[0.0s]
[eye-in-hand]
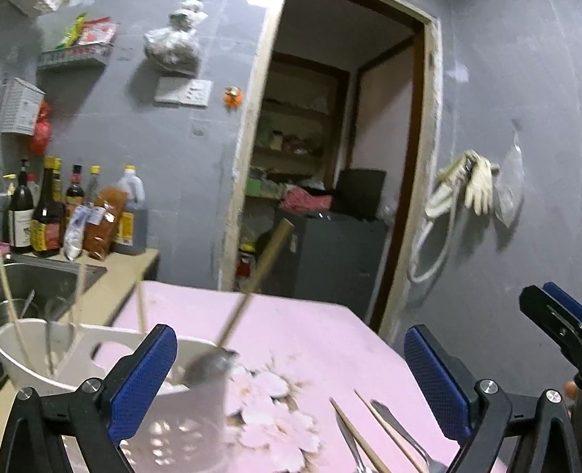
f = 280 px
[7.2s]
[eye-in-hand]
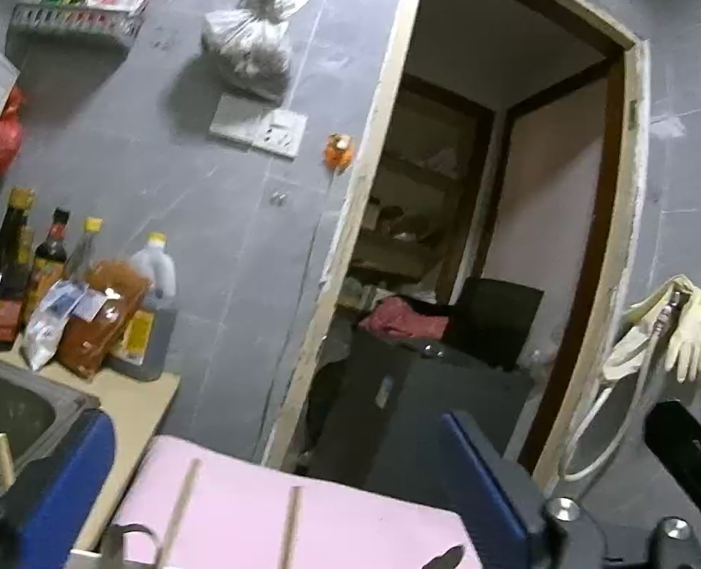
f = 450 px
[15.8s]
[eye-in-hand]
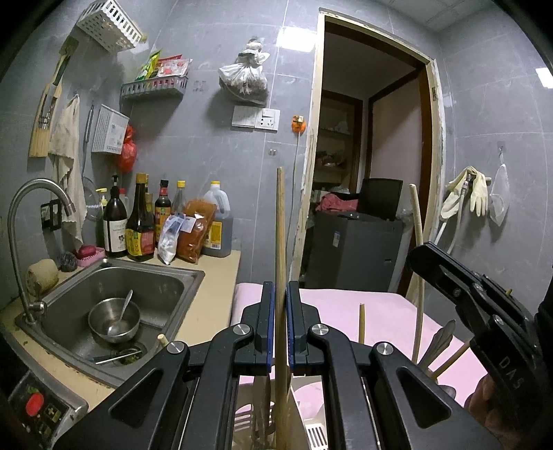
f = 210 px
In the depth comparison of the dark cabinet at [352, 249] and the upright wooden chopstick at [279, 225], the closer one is the upright wooden chopstick.
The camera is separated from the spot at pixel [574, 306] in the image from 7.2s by 1.143 metres.
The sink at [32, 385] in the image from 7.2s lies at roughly 0.515 metres from the camera.
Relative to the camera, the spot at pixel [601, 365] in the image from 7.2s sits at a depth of 0.958 metres.
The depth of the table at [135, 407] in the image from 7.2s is 0.594 metres.
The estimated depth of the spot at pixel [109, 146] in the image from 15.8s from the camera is 0.479 metres.
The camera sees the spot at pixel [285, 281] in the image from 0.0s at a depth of 1.467 metres.
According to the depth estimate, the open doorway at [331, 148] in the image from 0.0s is 2.143 metres from the camera.
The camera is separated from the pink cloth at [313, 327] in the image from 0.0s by 0.492 metres.
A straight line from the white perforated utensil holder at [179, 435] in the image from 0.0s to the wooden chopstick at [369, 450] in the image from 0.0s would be 0.203 metres long.
